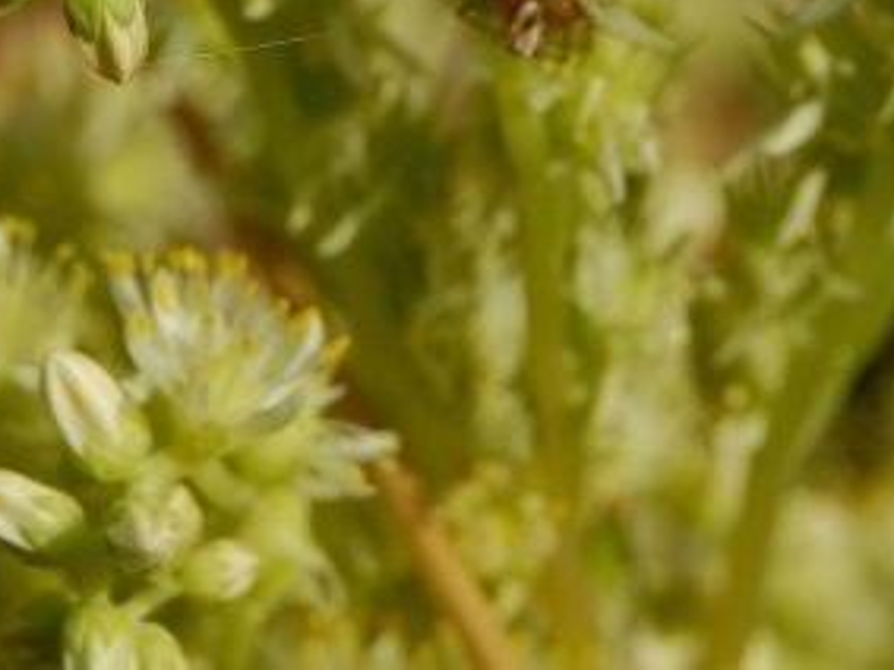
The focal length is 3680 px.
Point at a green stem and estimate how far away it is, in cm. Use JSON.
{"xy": [548, 349], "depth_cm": 14.4}
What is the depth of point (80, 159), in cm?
17.8
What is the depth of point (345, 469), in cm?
13.8
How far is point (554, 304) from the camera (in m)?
0.143
